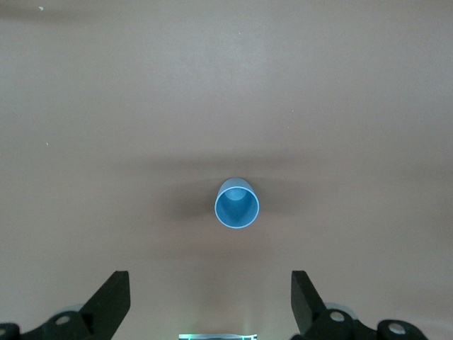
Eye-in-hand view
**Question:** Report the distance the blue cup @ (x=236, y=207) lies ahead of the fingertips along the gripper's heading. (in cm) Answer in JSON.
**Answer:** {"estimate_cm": 40.1}

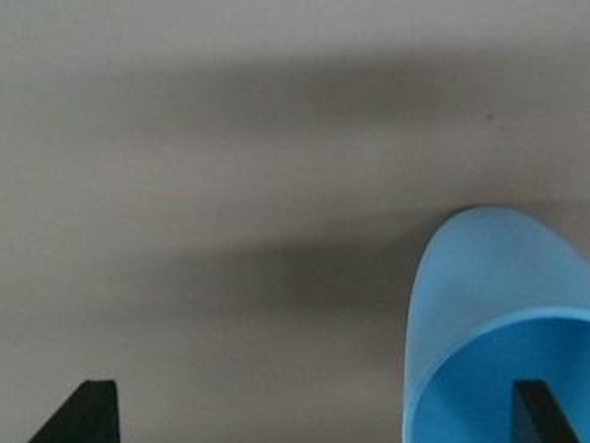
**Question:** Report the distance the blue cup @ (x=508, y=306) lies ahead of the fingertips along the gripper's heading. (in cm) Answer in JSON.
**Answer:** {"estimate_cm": 2.0}

